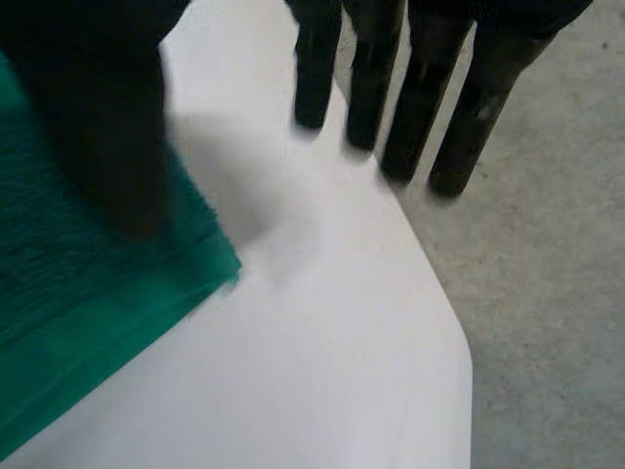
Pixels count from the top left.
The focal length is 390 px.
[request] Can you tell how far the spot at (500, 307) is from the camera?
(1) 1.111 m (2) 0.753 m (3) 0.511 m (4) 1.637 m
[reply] (3)
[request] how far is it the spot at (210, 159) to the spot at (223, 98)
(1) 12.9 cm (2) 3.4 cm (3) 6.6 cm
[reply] (3)
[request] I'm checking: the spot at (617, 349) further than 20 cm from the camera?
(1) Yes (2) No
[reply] (1)
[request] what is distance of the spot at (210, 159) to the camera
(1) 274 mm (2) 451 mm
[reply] (1)
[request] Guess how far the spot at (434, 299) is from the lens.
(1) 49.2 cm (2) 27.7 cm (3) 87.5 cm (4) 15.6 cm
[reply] (1)
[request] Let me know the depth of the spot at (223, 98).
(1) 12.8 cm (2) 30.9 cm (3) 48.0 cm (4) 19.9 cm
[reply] (2)
